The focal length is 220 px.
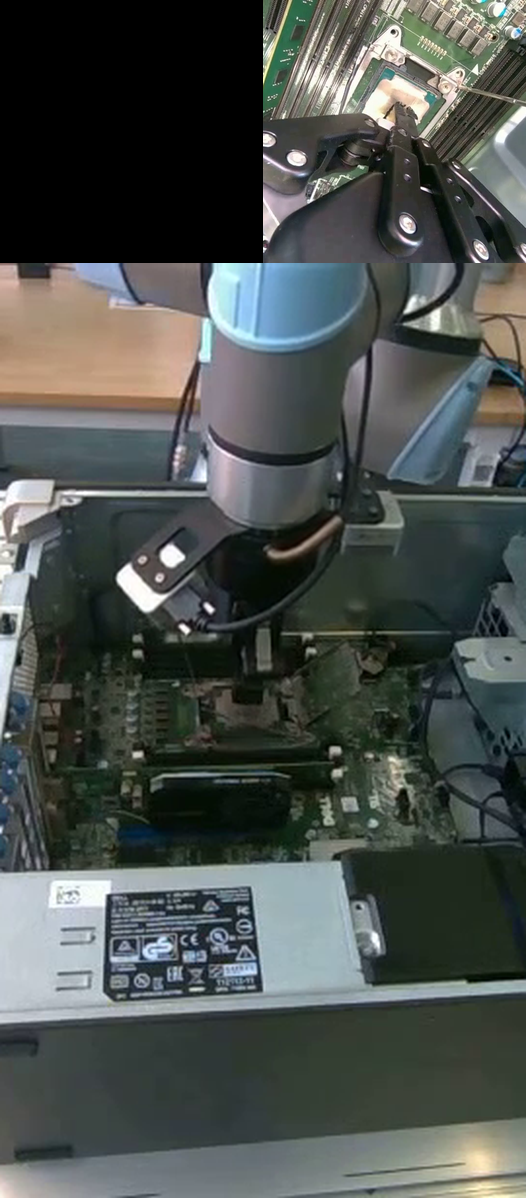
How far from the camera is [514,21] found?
0.14 m

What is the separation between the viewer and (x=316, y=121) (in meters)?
0.09

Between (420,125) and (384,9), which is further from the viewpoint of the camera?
(420,125)

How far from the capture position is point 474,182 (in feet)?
0.37

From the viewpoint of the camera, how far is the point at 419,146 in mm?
124

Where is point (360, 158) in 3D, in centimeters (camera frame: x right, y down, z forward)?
(-1.7, 1.4, 10.9)

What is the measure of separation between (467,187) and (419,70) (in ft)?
0.29

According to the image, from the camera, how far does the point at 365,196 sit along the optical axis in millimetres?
72

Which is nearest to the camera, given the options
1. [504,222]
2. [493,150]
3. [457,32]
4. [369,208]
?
[369,208]

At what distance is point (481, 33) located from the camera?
5.82 inches

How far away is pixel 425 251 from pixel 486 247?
0.067 ft

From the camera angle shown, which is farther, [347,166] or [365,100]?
[365,100]

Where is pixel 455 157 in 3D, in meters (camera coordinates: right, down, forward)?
(0.055, 0.024, 0.201)

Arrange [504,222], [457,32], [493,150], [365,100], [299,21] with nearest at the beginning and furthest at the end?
[504,222]
[299,21]
[457,32]
[365,100]
[493,150]

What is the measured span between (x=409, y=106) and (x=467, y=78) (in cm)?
4.9

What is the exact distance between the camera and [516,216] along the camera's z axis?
14.8 centimetres

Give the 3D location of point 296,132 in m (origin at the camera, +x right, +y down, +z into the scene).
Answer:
(-0.036, 0.000, 0.078)

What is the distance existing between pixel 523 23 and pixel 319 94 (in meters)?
0.15

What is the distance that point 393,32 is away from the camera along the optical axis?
14.3 centimetres

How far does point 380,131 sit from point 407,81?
53 mm

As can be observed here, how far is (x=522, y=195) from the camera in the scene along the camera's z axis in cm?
15.1

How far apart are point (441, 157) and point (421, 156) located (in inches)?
3.59

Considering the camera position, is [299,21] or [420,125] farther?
[420,125]
